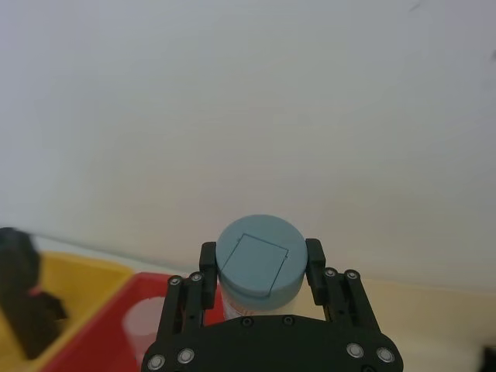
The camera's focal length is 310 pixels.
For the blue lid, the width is 4.5 centimeters.
